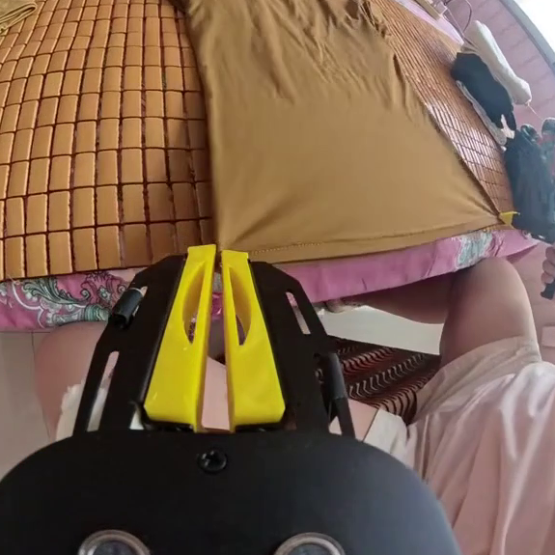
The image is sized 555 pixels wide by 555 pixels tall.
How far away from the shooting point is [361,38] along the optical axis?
236 millimetres

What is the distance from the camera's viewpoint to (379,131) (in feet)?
0.72

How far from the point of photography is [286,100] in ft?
0.60

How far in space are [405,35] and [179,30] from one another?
1.264ft

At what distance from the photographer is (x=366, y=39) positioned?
240mm

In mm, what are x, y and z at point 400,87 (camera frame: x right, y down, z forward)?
(150, -205, 247)

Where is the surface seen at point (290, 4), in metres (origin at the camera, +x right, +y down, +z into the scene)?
(0.030, -0.280, 0.194)

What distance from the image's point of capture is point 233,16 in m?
0.16

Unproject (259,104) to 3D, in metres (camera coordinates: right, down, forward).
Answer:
(-0.010, -0.131, 0.181)

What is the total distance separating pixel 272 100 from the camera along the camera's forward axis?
182 millimetres

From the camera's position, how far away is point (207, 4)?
0.15 m

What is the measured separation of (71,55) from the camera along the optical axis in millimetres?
163

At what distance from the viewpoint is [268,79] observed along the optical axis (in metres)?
0.18
